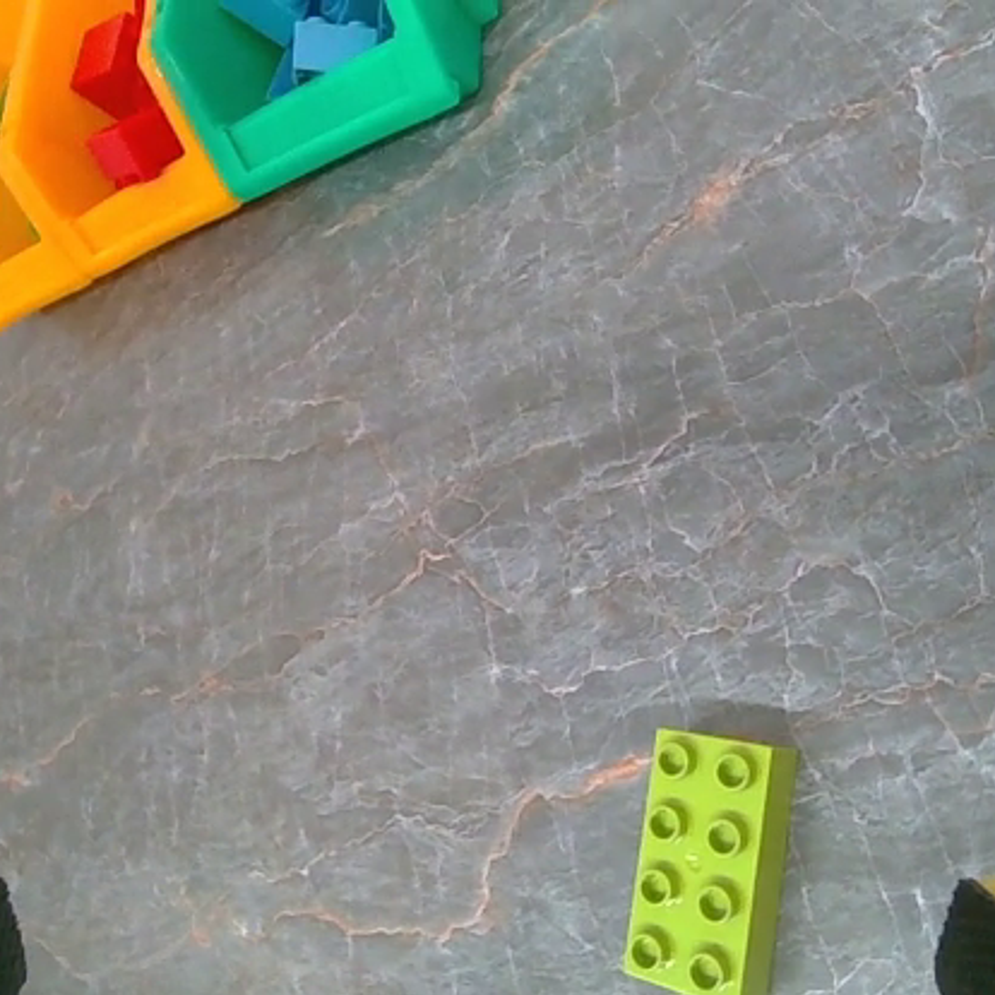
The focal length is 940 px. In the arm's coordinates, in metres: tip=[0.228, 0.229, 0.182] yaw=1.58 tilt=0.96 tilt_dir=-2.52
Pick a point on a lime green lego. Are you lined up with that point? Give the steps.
Lime green lego: pixel (717, 803)
Where the gripper would land if lowered straight down: (929, 872)
Offset right in the image ≈ -0.043 m
Offset up in the image ≈ 0.016 m
Image right, in the arm's axes = (cos(yaw), sin(yaw)) = (cos(1.58), sin(1.58)) = (-0.009, 1.000)
Image up, in the arm's axes = (-sin(yaw), cos(yaw)) = (-1.000, -0.009)
Move = offset right * image right + offset up * image up = -0.043 * (-0.009, 1.000) + 0.016 * (-1.000, -0.009) = (-0.016, -0.043) m
Target = tip + move = (0.228, 0.229) + (-0.016, -0.043) = (0.212, 0.186) m
Length of the move = sqrt((-0.016)^2 + (-0.043)^2) = 0.046 m
Lined up (within 0.02 m)? 0.046 >= 0.02, so no
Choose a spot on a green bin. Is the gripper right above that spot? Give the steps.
Green bin: pixel (263, 143)
Where the gripper would land if lowered straight down: (929, 872)
Offset right in the image ≈ -0.205 m
Offset up in the image ≈ 0.281 m
Image right, in the arm's axes = (cos(yaw), sin(yaw)) = (cos(1.58), sin(1.58)) = (-0.009, 1.000)
Image up, in the arm's axes = (-sin(yaw), cos(yaw)) = (-1.000, -0.009)
Move = offset right * image right + offset up * image up = -0.205 * (-0.009, 1.000) + 0.281 * (-1.000, -0.009) = (-0.279, -0.208) m
Target = tip + move = (0.228, 0.229) + (-0.279, -0.208) = (-0.051, 0.021) m
Length of the move = sqrt((-0.279)^2 + (-0.208)^2) = 0.348 m
Lined up (within 0.02 m)? 0.348 >= 0.02, so no
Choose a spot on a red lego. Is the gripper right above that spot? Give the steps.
Red lego: pixel (135, 150)
Where the gripper would land if lowered straight down: (929, 872)
Offset right in the image ≈ -0.277 m
Offset up in the image ≈ 0.306 m
Image right, in the arm's axes = (cos(yaw), sin(yaw)) = (cos(1.58), sin(1.58)) = (-0.009, 1.000)
Image up, in the arm's axes = (-sin(yaw), cos(yaw)) = (-1.000, -0.009)
Move = offset right * image right + offset up * image up = -0.277 * (-0.009, 1.000) + 0.306 * (-1.000, -0.009) = (-0.304, -0.280) m
Target = tip + move = (0.228, 0.229) + (-0.304, -0.280) = (-0.076, -0.051) m
Length of the move = sqrt((-0.304)^2 + (-0.280)^2) = 0.413 m
Lined up (within 0.02 m)? 0.413 >= 0.02, so no
